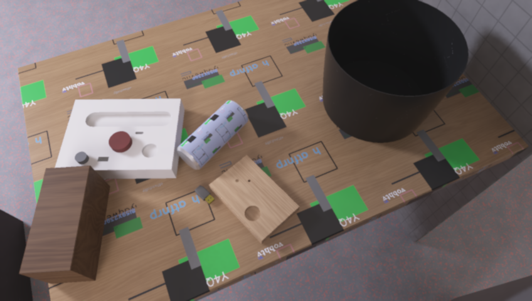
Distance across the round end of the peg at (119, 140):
4 cm
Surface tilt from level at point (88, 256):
90°
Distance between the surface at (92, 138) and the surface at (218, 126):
22 cm
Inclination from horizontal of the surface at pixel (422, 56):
85°
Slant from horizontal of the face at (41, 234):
0°
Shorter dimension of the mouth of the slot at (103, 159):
1 cm
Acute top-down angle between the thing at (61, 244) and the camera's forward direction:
3°
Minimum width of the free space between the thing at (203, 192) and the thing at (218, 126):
3 cm
